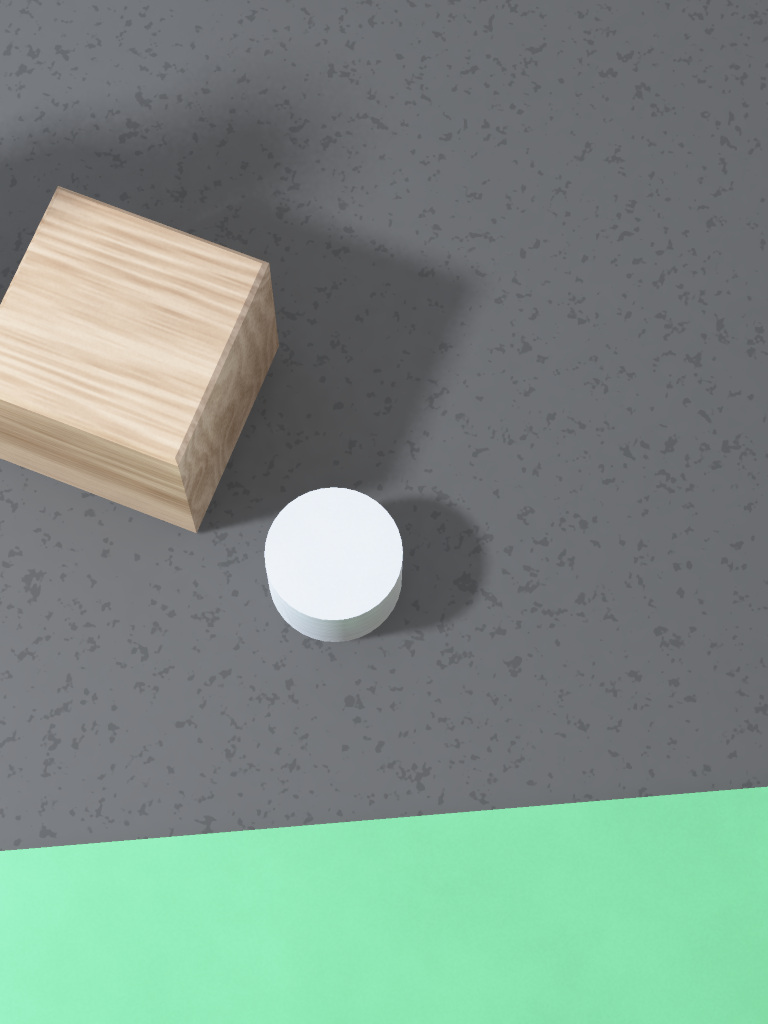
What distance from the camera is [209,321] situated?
55.4cm

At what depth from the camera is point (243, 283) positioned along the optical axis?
1.830ft

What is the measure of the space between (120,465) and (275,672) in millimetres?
73

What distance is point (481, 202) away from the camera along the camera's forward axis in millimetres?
631

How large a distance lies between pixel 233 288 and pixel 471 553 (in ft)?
0.336

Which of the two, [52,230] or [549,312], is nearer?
[52,230]

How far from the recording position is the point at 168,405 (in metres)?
0.547

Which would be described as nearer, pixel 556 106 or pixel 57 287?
pixel 57 287

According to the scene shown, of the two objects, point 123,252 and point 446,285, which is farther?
point 446,285

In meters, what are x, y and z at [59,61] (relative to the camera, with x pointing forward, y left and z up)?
(0.645, 0.097, 0.135)

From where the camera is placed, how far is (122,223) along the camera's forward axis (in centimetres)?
56.3

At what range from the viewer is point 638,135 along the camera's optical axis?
638 mm

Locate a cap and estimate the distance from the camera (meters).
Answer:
(334, 564), 0.573 meters

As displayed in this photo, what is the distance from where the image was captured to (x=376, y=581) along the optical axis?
57.1 cm

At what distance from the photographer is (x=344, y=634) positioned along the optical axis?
0.583 m

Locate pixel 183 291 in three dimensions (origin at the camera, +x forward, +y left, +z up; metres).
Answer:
(0.557, 0.052, 0.057)

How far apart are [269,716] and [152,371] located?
0.101 meters

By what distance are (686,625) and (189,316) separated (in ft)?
0.527
